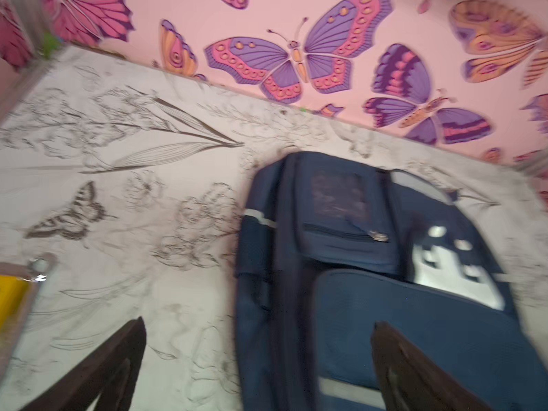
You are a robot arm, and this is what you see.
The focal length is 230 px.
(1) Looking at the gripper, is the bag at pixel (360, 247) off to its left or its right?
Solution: Looks like right.
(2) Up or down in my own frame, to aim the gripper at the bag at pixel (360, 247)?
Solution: The gripper should go down.
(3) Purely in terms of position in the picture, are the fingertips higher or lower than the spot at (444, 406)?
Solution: The fingertips are higher in the picture.
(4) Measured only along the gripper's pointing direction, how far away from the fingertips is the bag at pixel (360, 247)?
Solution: About 16.4 centimetres.
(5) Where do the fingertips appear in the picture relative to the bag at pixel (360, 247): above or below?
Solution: In the picture, the fingertips are below the bag at pixel (360, 247).
